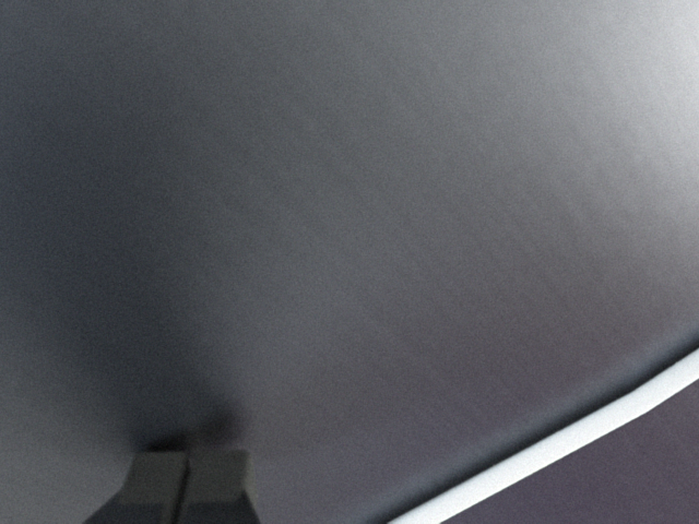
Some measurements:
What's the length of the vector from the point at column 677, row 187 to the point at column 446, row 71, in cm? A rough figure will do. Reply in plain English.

Approximately 4 cm.

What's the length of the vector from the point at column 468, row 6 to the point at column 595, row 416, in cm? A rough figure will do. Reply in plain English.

Approximately 6 cm.

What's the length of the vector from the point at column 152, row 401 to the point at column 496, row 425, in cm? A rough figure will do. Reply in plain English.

Approximately 5 cm.

